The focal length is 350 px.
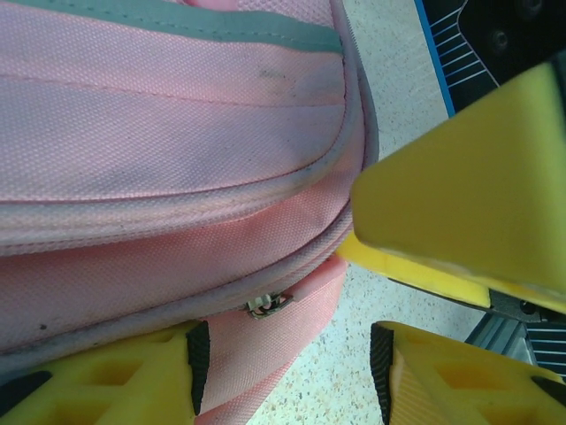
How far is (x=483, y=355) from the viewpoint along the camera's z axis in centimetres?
6.9

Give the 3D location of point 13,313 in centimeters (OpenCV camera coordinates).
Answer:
(-4.8, 1.8, 6.0)

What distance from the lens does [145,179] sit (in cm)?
7.0

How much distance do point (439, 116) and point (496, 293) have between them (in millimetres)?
448

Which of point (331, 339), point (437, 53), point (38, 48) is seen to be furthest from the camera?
point (437, 53)

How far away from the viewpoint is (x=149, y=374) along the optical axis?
0.06 meters

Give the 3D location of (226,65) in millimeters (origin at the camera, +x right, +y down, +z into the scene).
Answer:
(-16, -42, 98)

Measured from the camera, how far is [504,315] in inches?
5.03

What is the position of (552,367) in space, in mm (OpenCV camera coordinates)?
(430, 247, 544)

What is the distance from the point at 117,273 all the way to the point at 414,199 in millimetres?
61

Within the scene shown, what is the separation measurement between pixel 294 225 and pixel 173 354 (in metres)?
0.04

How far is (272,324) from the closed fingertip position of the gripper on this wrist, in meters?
0.01

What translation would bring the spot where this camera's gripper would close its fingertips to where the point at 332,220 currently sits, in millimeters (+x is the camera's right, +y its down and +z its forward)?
(14, -32, 15)

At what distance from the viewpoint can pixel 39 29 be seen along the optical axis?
0.07 metres

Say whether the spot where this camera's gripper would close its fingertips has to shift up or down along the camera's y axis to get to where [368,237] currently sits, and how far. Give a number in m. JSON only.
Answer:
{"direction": "up", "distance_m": 0.029}

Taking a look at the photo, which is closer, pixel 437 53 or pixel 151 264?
pixel 151 264

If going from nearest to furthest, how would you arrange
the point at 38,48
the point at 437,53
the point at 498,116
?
the point at 498,116, the point at 38,48, the point at 437,53

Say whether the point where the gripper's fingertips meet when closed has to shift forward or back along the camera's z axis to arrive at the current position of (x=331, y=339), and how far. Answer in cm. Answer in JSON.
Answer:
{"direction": "forward", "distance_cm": 16.2}

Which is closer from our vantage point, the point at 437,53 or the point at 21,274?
the point at 21,274

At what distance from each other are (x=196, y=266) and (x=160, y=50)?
0.06 m

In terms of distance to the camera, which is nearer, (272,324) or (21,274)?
(21,274)

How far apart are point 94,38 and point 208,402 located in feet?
0.33

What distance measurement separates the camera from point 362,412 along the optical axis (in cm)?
26.0

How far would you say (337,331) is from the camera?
261 millimetres

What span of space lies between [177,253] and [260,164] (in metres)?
0.03

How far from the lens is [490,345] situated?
457 millimetres

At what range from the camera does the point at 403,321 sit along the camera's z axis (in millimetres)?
324
